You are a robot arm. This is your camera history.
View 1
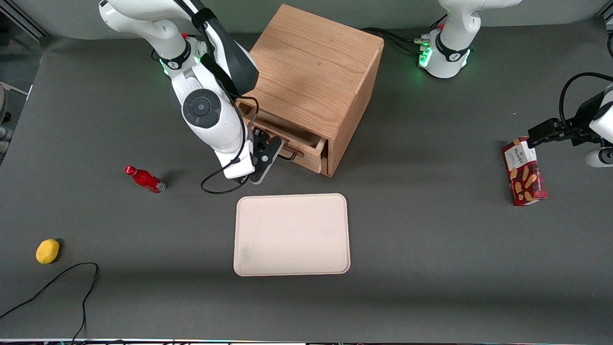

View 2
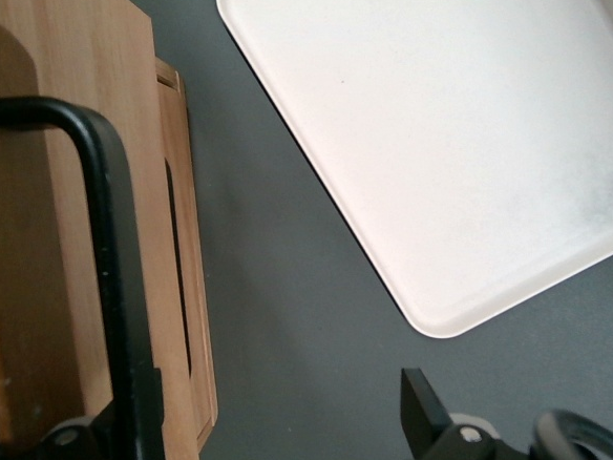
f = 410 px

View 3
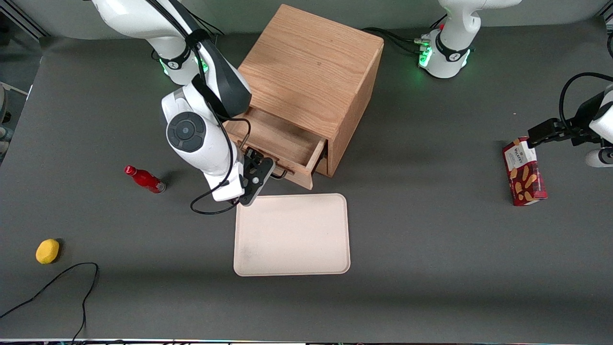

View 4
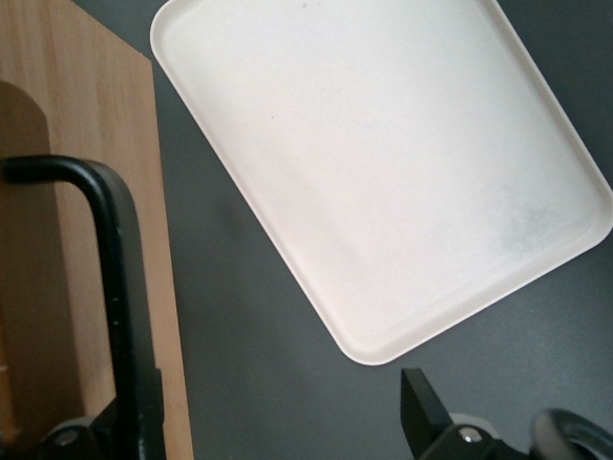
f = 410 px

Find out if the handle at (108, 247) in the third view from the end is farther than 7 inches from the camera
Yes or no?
no

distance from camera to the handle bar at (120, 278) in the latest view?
4.3 inches

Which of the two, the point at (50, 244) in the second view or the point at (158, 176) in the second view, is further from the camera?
the point at (158, 176) in the second view

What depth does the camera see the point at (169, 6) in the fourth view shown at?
14.3 inches

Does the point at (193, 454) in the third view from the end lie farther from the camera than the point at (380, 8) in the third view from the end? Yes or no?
no

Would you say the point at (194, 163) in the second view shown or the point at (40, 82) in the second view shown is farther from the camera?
the point at (194, 163) in the second view shown

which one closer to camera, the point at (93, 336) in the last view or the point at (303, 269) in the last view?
the point at (93, 336) in the last view

